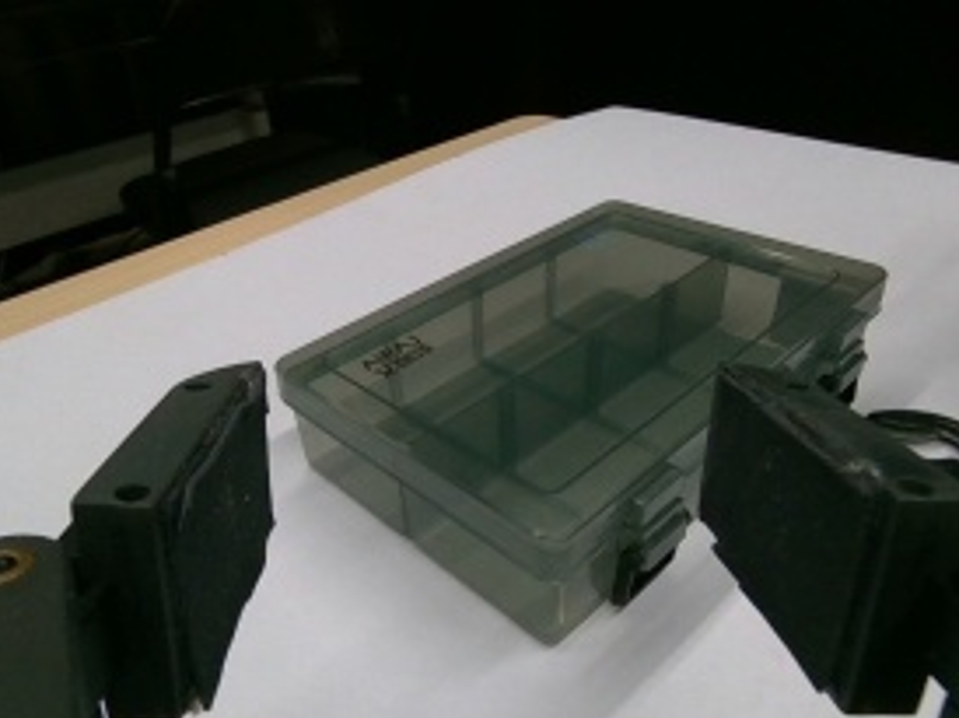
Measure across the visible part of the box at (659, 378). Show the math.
Real size ≈ 21.1 cm
Edges: (381, 518), (876, 270)
Size in the image = √((876 - 381)² + (518 - 270)²) = 554 px
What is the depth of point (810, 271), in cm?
31.0
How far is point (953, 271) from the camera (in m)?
0.387
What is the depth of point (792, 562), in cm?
8.5
